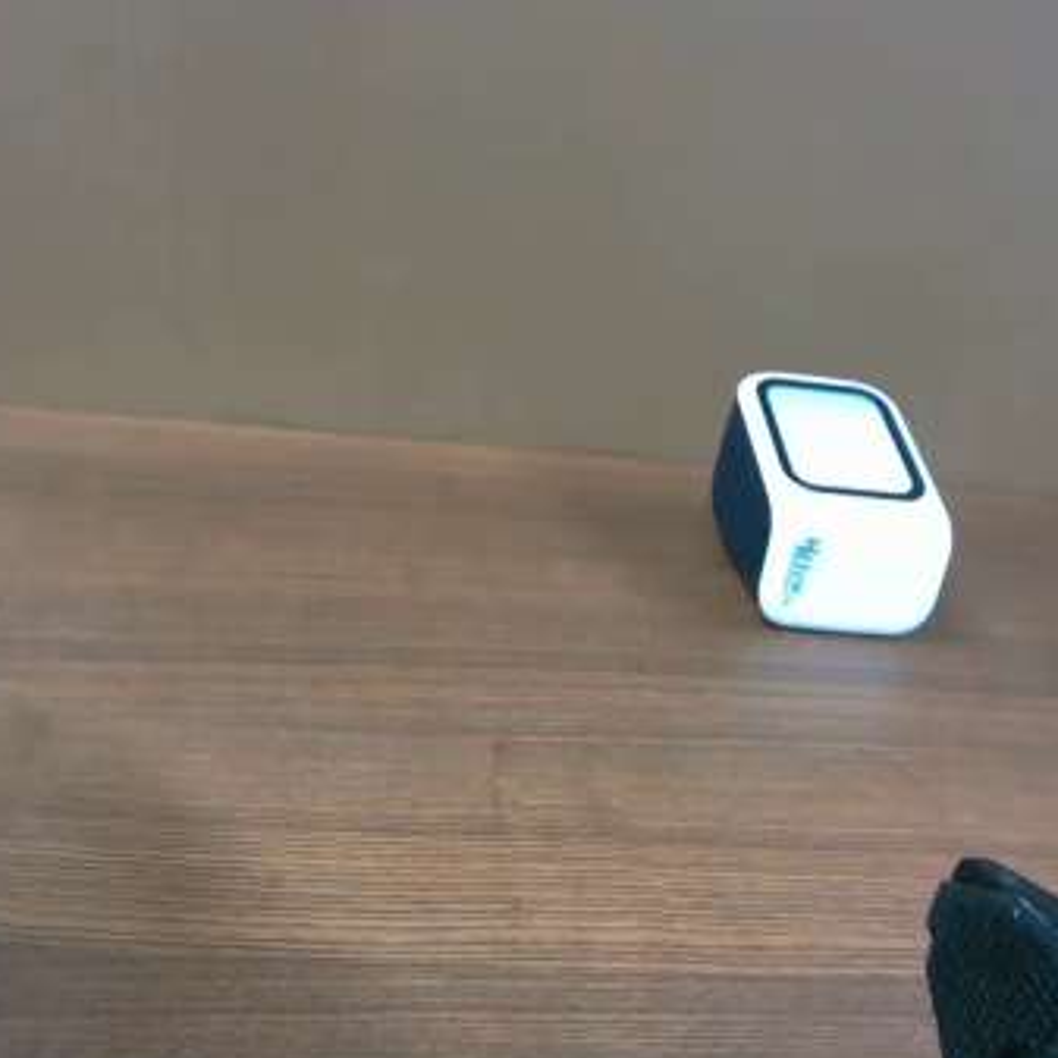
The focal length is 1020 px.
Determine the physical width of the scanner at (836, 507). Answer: Approximately 10.9 centimetres.
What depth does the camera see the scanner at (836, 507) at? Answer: Looks like 46.8 centimetres.
